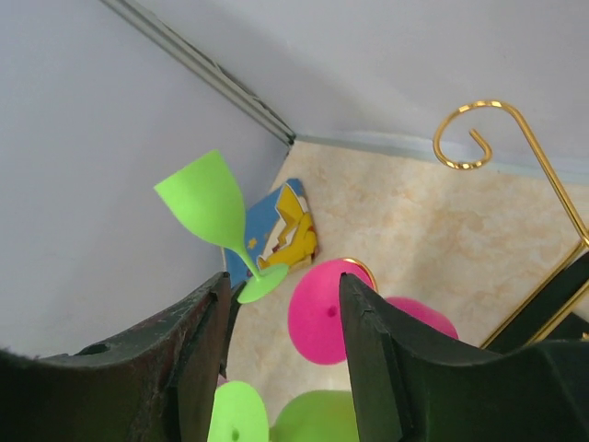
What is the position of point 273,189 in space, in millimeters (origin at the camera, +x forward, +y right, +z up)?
(838, -48, 80)

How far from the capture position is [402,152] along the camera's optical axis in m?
0.638

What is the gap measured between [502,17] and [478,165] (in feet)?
0.789

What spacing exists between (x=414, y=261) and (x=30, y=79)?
67.0 cm

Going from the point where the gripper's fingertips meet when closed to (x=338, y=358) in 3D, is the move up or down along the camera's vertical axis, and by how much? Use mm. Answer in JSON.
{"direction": "down", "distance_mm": 69}

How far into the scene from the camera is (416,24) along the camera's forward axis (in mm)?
376

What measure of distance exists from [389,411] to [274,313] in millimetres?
632

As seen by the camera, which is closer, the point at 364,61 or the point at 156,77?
the point at 364,61

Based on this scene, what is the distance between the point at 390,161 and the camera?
0.646 meters

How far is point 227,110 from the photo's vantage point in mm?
793

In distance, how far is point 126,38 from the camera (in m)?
0.635

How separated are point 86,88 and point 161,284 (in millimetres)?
425

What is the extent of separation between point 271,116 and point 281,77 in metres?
0.190

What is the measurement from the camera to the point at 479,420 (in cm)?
4.7

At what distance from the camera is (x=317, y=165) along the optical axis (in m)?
0.770

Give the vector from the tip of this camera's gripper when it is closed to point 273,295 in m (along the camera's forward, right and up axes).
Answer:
(0.563, -0.037, -0.120)

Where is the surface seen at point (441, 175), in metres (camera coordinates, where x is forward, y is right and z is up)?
(0.571, 0.233, 0.077)

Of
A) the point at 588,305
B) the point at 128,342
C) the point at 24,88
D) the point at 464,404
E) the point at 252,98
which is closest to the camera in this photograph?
the point at 464,404

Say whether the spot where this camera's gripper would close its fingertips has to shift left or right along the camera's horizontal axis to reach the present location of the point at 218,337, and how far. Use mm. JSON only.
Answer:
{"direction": "left", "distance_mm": 22}

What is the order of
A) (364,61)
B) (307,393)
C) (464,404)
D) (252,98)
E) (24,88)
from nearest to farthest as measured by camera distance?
(464,404) → (307,393) → (364,61) → (24,88) → (252,98)

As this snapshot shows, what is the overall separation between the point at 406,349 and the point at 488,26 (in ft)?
1.224

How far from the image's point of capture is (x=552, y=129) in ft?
1.392

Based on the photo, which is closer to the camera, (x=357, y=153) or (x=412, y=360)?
(x=412, y=360)

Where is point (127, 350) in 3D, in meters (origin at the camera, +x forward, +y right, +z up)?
(0.068, -0.032, -0.024)

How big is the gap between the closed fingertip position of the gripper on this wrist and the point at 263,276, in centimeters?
30.0

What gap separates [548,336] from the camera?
395 mm
